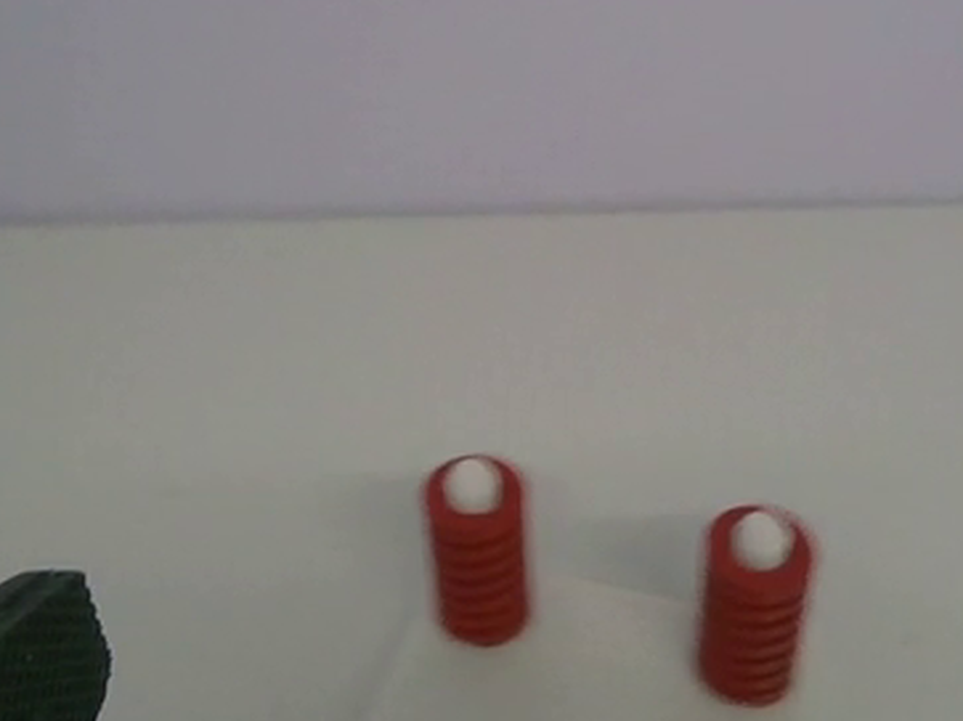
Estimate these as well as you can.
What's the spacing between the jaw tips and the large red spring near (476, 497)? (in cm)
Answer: Estimated at 19.5 centimeters.
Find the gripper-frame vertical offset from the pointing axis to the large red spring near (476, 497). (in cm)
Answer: You'd move 10.8 centimeters down.
